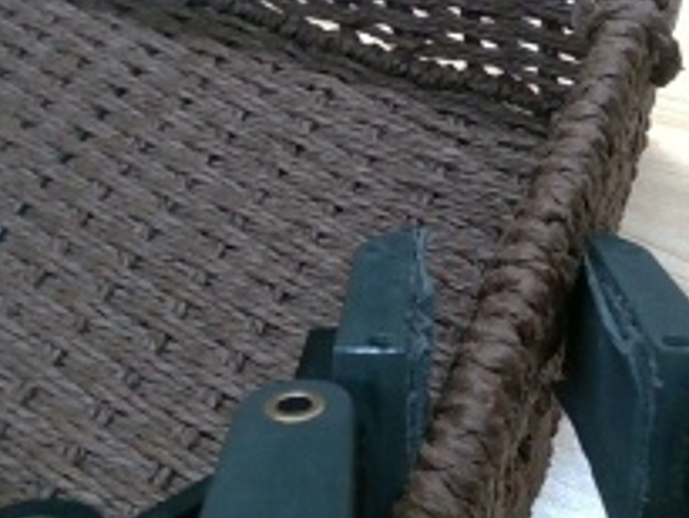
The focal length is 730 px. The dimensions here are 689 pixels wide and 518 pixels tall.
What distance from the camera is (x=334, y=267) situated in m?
0.214

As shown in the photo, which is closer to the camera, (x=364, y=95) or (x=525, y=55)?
(x=525, y=55)

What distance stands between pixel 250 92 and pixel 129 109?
0.042 meters

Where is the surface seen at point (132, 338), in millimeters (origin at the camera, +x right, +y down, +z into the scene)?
(-58, 22, 213)

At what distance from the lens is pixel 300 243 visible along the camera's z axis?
220mm

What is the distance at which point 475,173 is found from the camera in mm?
219

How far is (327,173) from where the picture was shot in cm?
22.9

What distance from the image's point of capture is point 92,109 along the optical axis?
261mm

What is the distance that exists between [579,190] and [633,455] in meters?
0.033

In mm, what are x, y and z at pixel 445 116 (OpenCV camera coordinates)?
(33, -46, 232)

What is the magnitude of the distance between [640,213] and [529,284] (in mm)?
158

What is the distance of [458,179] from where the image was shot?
21.9cm

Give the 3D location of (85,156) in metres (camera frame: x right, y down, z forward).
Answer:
(-0.084, -0.034, 0.252)

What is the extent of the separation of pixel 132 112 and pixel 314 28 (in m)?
0.068

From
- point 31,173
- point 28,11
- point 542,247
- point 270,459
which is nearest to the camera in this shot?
point 270,459

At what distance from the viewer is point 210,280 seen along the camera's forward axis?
0.220m

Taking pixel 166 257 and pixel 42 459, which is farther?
pixel 166 257

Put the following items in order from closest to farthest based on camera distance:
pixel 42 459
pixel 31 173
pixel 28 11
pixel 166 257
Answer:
pixel 42 459, pixel 166 257, pixel 31 173, pixel 28 11

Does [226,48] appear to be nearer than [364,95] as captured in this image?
No

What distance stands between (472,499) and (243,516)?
25mm

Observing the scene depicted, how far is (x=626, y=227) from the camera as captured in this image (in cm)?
22.1

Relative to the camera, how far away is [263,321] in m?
0.209

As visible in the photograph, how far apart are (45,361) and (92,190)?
0.060 metres
